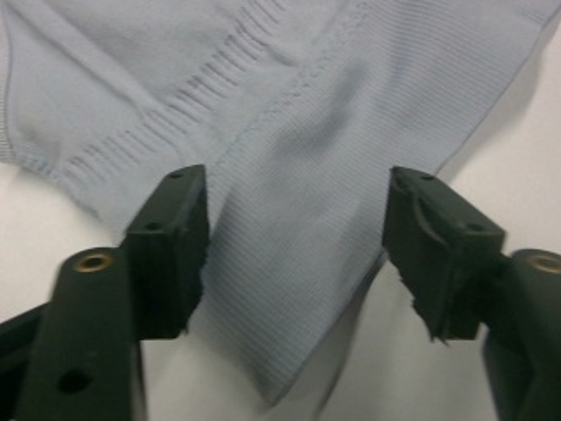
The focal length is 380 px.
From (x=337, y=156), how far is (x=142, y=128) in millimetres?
71

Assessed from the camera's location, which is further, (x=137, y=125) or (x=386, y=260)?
(x=137, y=125)

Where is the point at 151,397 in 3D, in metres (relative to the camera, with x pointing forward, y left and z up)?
(0.104, 0.036, -0.052)

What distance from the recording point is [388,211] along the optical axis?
94mm

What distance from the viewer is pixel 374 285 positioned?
98 millimetres

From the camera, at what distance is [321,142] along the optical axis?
0.401ft

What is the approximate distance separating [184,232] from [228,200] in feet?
0.12

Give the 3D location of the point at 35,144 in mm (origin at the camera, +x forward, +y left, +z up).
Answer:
(138, 91, 24)

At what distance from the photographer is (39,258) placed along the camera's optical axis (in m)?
0.13

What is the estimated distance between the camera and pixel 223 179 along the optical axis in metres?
0.12

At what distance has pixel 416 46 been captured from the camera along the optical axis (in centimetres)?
13.4

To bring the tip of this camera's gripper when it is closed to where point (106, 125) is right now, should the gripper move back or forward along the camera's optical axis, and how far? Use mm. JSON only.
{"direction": "forward", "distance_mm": 27}

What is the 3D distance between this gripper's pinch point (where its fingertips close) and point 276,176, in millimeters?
15

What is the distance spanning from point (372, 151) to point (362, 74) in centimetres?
3.3

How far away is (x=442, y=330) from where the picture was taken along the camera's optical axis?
0.07 m

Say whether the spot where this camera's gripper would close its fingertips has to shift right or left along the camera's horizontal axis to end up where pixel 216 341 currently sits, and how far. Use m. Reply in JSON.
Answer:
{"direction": "left", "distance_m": 0.024}

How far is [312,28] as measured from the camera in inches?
5.72

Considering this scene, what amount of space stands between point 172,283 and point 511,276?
0.06 m

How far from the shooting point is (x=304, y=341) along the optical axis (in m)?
0.09

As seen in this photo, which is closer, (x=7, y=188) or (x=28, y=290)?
(x=28, y=290)

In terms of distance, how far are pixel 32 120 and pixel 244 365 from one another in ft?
0.39

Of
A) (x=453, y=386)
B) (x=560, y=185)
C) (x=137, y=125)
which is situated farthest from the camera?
(x=137, y=125)

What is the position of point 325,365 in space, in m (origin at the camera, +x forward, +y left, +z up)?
(0.097, -0.011, -0.040)

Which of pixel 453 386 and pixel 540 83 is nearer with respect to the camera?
pixel 453 386

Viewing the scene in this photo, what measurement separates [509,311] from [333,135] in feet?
0.25

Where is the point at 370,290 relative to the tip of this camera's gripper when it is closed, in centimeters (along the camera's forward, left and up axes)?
(-1.4, -1.6, -1.8)

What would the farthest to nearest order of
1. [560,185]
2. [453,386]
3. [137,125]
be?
[137,125], [560,185], [453,386]
